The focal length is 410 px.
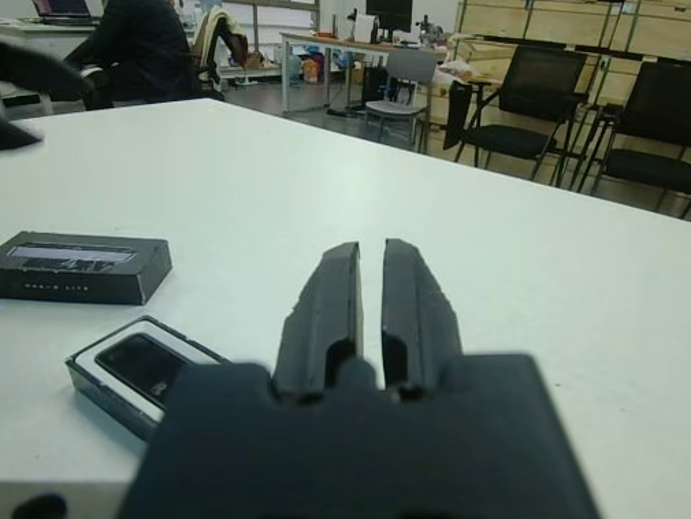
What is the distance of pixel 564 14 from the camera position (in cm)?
261.9

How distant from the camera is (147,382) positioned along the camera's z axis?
214mm

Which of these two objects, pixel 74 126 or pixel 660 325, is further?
pixel 74 126

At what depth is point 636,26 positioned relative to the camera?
7.749ft

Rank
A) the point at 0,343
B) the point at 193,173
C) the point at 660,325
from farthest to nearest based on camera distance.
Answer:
the point at 193,173, the point at 660,325, the point at 0,343

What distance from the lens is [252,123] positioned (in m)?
0.782

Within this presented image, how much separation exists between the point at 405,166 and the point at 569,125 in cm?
234.3

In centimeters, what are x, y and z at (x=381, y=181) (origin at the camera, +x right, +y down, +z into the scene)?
(4.9, -10.8, 56.0)

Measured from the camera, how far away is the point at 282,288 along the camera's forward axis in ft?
1.083

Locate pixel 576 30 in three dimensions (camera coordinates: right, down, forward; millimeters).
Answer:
(1514, -1499, 2589)

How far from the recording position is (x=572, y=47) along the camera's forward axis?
103.55 inches

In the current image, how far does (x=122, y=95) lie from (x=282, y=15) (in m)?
3.408

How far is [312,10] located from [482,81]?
134.50 inches

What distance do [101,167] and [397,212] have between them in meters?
0.378

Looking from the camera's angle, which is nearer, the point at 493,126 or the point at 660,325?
the point at 660,325

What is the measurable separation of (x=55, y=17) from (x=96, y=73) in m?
0.739

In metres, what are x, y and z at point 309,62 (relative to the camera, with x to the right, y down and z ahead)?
(-0.414, -2.320, 4.854)

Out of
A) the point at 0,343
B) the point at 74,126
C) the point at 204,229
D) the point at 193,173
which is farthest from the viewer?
the point at 74,126

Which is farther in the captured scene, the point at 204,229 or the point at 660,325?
the point at 204,229

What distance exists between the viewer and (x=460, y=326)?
0.985ft

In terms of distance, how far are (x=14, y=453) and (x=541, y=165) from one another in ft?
9.878

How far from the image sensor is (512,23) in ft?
9.380

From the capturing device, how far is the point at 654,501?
18.9 cm
